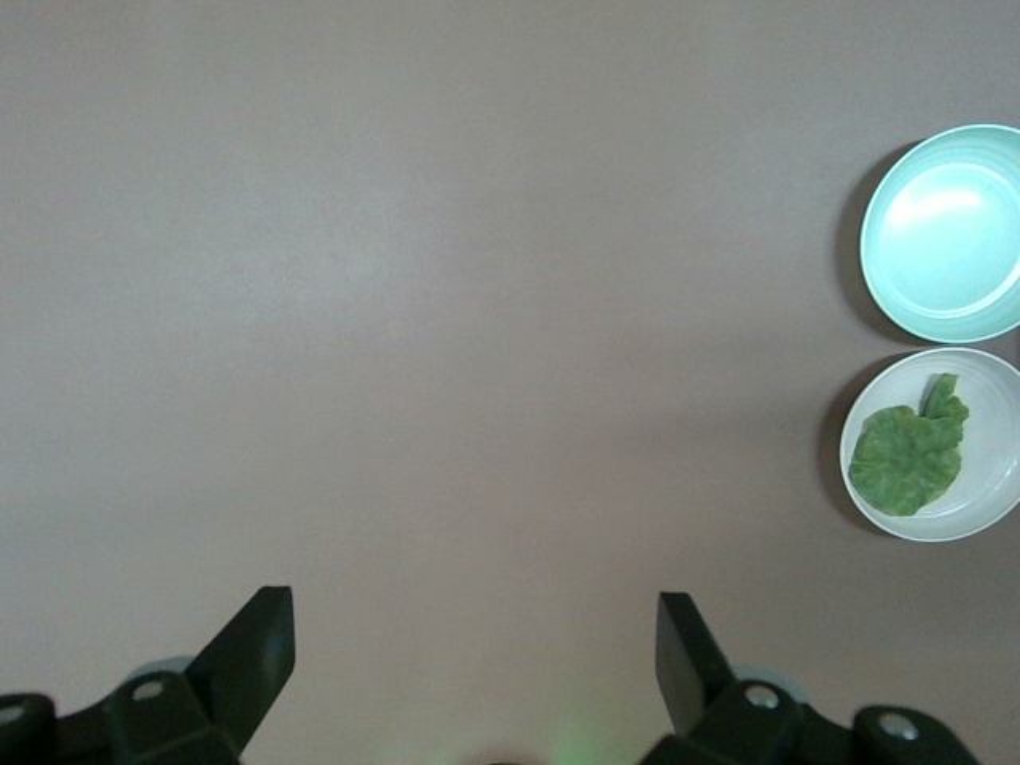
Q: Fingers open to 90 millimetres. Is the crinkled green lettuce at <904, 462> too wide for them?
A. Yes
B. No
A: A
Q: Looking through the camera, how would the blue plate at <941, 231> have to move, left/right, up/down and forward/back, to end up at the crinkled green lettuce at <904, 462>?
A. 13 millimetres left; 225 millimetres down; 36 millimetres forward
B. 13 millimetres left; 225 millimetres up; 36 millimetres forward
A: A
